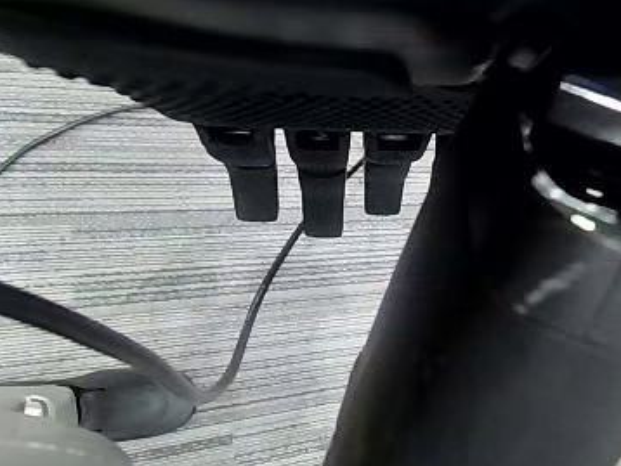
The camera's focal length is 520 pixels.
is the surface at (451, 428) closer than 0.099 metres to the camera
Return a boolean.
True
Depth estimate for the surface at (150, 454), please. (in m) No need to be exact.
Approximately 0.54 metres
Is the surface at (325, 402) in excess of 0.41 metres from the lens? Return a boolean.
True
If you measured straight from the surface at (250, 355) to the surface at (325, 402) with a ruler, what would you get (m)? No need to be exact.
Approximately 0.10 metres
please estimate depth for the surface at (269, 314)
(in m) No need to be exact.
Approximately 0.59 metres
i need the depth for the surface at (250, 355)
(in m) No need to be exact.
Approximately 0.58 metres
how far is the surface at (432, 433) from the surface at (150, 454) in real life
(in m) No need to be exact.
Approximately 0.54 metres
